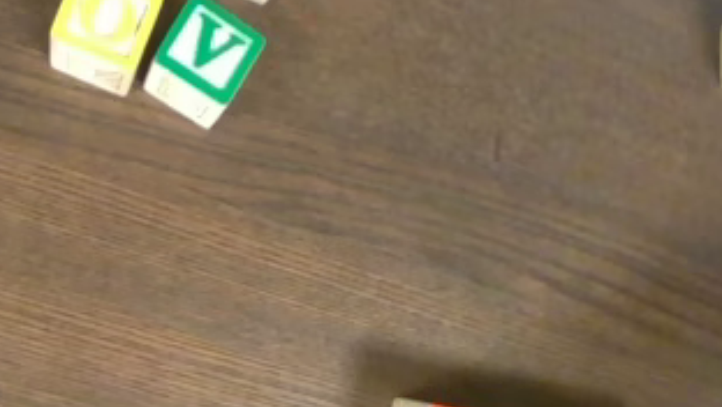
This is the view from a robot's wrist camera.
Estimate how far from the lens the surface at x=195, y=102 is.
approximately 26.5 cm
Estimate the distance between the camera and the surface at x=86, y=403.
approximately 25.2 cm
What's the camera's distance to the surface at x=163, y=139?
approximately 27.9 cm
